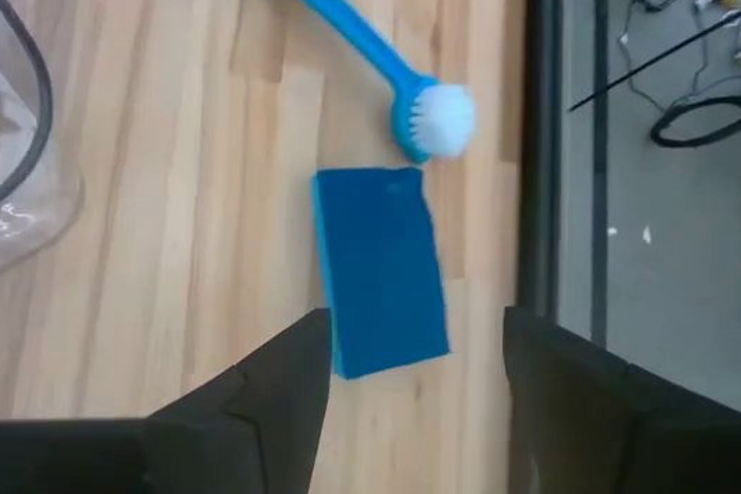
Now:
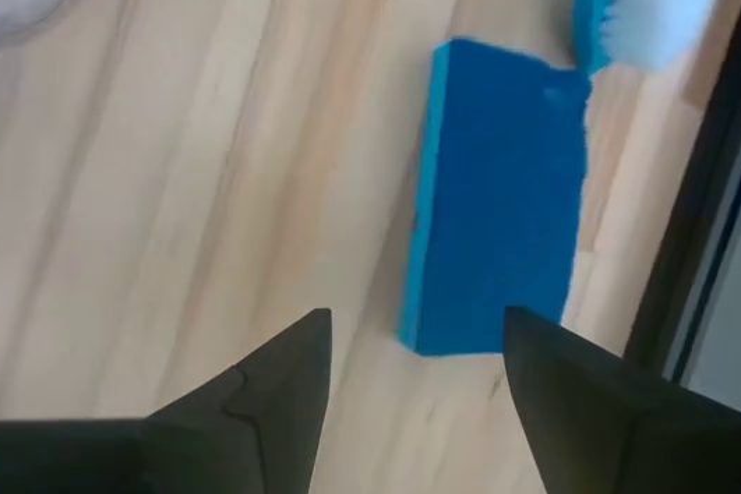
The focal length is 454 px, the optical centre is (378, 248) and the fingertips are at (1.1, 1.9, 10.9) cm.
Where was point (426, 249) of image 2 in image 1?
[335, 307]
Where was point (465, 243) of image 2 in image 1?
[361, 296]
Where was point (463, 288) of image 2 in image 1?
[368, 325]
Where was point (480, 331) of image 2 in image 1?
[393, 350]
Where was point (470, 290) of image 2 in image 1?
[374, 326]
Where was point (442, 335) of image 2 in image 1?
[361, 361]
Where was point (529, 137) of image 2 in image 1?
[386, 217]
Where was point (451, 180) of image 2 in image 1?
[340, 260]
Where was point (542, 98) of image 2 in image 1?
[388, 191]
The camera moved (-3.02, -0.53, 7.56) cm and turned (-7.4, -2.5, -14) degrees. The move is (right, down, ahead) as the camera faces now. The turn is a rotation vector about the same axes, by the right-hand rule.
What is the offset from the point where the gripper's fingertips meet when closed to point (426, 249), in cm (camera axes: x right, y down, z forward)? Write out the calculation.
Match in image 1: (335, 307)
Lens distortion: small
Without the rotation = (335, 307) rotated by (7.4, 2.5, 14) degrees = (349, 239)
Disparity in x = 349 - 426 = -77 px
Pixels from centre = 349 - 378 = -29 px
Depth = (focal length * move right - pixels from centre * move ahead) / disparity = (454 * (-3.02) - (-29) * 7.56) / (-77) = (-1371.08 - (-219.24)) / (-77) = -1151.84 / (-77) = 15.0 cm
Right of the camera = (x - centre x) * depth / focal length = (426 - 378) * 15.0 / 454 = 1.6 cm
Down from the camera = (y - centre y) * depth / focal length = (249 - 248) * 15.0 / 454 = 0.0 cm
From the fingertips = (right, down, depth) - fingertips = (1.6, 0.0, 15.0) - (1.1, 1.9, 10.9) = (0.5, -1.9, 4.1) cm
Would closing now pinch that exact spot? no
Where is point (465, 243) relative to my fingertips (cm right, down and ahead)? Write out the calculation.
Match in image 1: (361, 296)
Lens distortion: small
Without the rotation = (361, 296) rotated by (7.4, 2.5, 14) degrees = (377, 235)
Disparity in x = 377 - 465 = -88 px
Pixels from centre = 377 - 378 = -1 px
Depth = (focal length * move right - pixels from centre * move ahead) / disparity = (454 * (-3.02) - (-1) * 7.56) / (-88) = (-1371.08 - (-7.56)) / (-88) = -1363.52 / (-88) = 15.5 cm
Right of the camera = (x - centre x) * depth / focal length = (465 - 378) * 15.5 / 454 = 3.0 cm
Down from the camera = (y - centre y) * depth / focal length = (243 - 248) * 15.5 / 454 = -0.2 cm
From the fingertips = (right, down, depth) - fingertips = (3.0, -0.2, 15.5) - (1.1, 1.9, 10.9) = (1.9, -2.1, 4.6) cm
Would closing now pinch that exact spot? no
